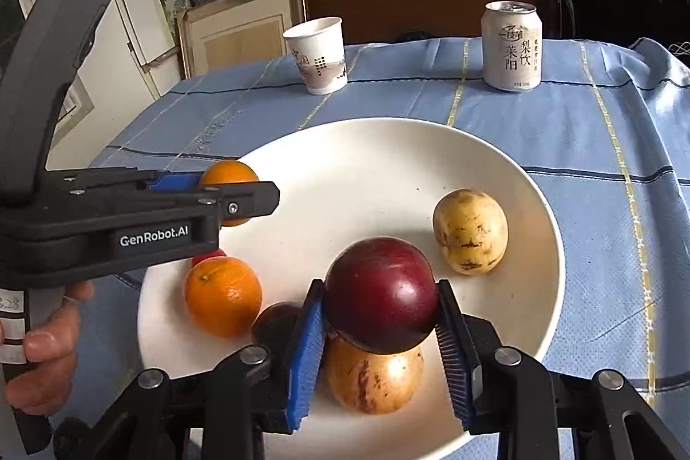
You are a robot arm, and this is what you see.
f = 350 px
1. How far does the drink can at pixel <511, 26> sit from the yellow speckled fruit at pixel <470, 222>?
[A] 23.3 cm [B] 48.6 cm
A
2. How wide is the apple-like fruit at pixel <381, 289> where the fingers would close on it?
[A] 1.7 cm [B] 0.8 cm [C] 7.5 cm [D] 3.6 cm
D
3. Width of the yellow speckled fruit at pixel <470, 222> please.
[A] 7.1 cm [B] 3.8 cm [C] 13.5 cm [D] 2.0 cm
B
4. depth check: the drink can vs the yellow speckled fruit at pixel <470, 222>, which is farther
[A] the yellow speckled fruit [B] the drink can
B
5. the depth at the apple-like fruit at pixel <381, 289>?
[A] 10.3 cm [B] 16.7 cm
A
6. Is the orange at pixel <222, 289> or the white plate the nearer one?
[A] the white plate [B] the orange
B
